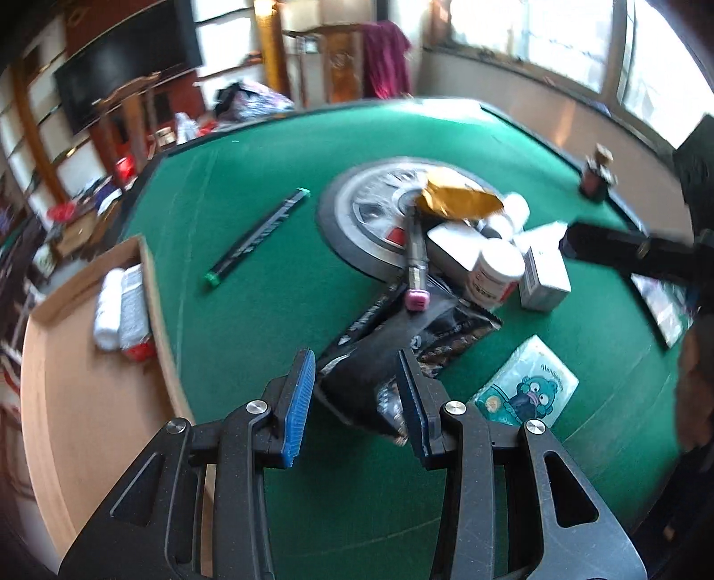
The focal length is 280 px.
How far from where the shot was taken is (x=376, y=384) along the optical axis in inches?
5.16

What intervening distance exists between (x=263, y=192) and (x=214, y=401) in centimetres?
25.3

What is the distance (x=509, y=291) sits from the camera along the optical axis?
17.5 centimetres

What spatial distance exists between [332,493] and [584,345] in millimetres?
233

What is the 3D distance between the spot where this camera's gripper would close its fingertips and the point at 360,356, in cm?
1.4

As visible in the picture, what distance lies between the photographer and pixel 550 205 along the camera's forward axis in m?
0.29

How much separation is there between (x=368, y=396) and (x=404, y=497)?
75 millimetres

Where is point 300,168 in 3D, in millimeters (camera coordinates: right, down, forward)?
(-72, -170, 348)

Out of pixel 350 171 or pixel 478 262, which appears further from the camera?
pixel 350 171

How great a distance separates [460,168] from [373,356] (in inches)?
12.55

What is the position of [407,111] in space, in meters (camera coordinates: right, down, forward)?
(0.118, -0.394, 0.501)

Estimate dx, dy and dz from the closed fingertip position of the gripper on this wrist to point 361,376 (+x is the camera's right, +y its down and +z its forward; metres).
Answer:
(0.004, 0.008, 0.005)

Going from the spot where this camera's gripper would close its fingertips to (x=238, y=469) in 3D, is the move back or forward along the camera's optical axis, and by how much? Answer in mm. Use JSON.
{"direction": "back", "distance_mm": 79}

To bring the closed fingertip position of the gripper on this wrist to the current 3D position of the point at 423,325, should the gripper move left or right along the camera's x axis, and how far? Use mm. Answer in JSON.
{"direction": "right", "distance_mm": 40}

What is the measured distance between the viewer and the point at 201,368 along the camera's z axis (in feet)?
0.60

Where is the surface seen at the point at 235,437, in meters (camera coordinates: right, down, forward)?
(-0.032, 0.039, 0.062)

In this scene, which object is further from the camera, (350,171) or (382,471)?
(350,171)

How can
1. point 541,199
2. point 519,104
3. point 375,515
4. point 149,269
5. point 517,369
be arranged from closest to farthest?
point 375,515
point 517,369
point 149,269
point 541,199
point 519,104

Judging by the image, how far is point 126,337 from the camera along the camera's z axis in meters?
0.16

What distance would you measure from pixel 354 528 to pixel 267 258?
22.9 cm

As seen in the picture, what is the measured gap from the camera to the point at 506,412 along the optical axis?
136mm

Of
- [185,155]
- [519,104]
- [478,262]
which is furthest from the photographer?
[519,104]

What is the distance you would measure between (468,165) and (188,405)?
1.436 ft

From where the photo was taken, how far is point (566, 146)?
851mm

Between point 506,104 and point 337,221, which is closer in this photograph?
point 337,221

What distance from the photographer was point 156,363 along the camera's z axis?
0.18 m

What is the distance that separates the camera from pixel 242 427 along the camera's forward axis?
0.07 meters
